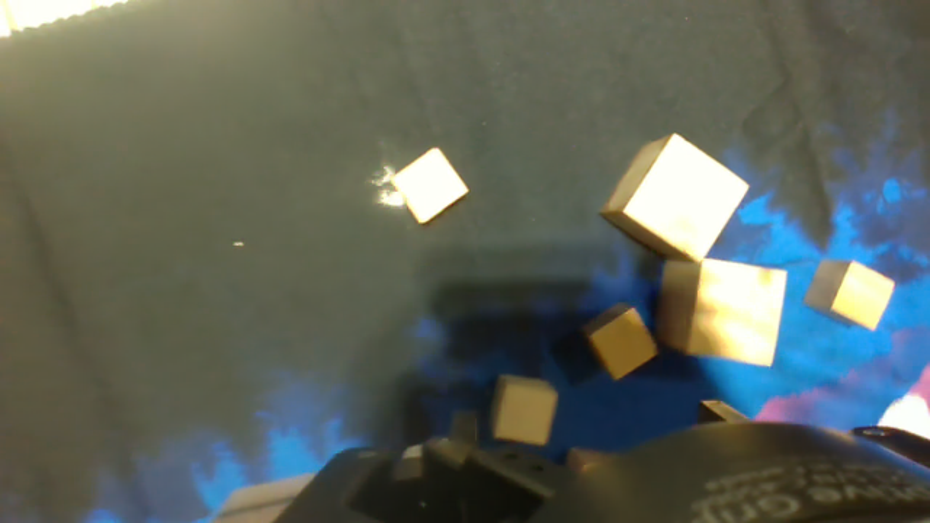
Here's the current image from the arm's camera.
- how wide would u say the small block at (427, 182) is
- 3.1 cm
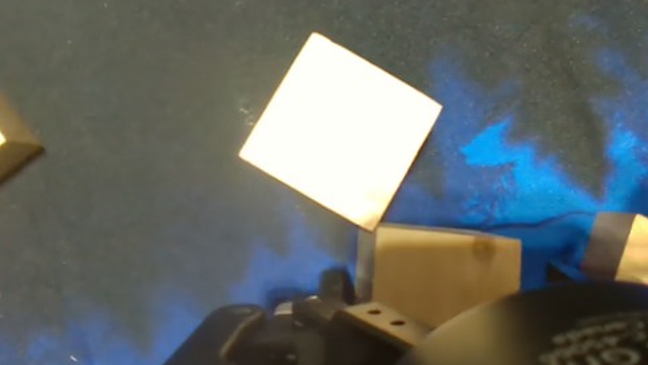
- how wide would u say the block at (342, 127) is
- 5.0 cm
